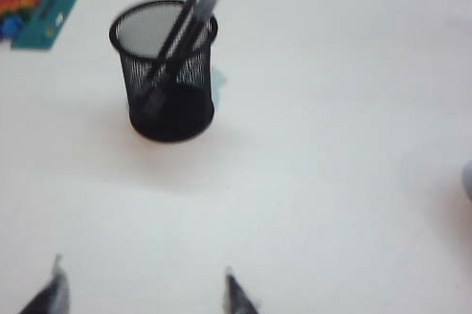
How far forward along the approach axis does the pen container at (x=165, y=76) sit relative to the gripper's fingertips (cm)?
around 25.1cm
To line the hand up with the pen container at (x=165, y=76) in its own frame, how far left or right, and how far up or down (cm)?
1.2cm left / 7.6cm down
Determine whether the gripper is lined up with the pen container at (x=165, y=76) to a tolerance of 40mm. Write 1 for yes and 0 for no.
0
